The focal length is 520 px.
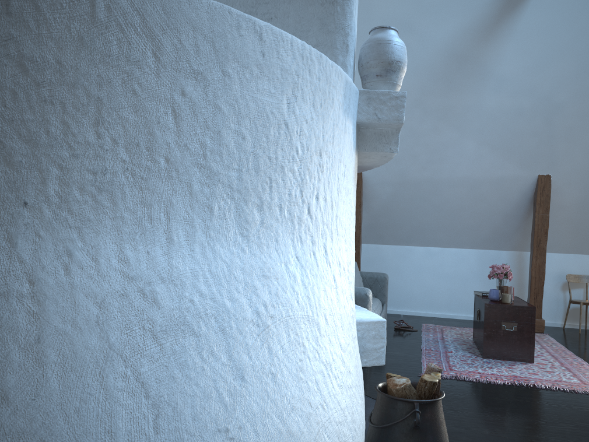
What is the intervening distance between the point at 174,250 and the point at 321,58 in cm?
82

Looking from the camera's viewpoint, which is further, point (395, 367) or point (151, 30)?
point (395, 367)

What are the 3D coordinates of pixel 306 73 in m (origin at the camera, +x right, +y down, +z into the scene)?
(0.04, -0.45, 1.57)

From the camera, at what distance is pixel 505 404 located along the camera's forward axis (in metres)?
3.29

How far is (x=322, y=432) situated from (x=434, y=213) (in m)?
5.80

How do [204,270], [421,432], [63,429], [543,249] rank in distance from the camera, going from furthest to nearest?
[543,249] → [421,432] → [204,270] → [63,429]

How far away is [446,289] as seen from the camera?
7.03 metres

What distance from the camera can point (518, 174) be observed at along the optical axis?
614 cm

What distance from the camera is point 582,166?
5.90 metres

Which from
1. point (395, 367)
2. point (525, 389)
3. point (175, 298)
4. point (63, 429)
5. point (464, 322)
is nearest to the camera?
point (63, 429)

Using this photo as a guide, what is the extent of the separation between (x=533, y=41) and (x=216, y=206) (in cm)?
499

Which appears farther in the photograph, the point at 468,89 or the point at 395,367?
the point at 468,89

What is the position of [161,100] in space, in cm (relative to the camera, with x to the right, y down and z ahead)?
(-31, -29, 122)

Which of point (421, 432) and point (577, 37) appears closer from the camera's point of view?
point (421, 432)

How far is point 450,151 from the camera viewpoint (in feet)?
20.1

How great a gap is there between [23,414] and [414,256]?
6613 mm

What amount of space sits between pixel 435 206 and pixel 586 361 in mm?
2612

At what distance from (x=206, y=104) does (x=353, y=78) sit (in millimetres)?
940

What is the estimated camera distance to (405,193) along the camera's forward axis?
664 centimetres

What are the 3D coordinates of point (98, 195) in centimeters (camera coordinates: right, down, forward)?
(-43, -6, 114)

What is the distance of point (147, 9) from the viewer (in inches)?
47.1

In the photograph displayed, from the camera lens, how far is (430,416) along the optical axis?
230 cm

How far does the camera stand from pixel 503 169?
6.14m
